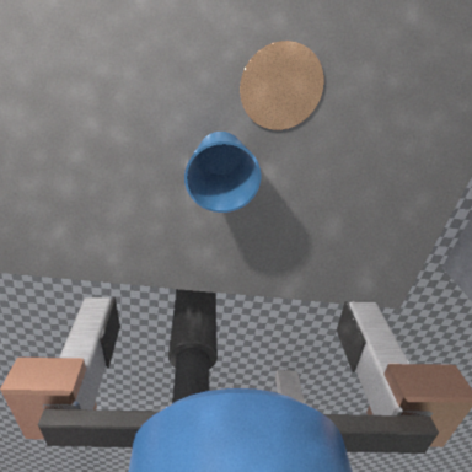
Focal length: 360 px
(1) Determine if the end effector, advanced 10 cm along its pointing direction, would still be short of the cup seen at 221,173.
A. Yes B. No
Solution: A. Yes
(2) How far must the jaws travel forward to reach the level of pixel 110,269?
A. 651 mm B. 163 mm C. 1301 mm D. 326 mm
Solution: D. 326 mm
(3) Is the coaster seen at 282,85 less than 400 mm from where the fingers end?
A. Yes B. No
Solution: A. Yes
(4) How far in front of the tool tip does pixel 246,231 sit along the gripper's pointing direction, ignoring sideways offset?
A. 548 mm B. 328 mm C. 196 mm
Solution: B. 328 mm
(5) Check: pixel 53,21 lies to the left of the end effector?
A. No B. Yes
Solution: B. Yes
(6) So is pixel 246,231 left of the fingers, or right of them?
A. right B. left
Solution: A. right
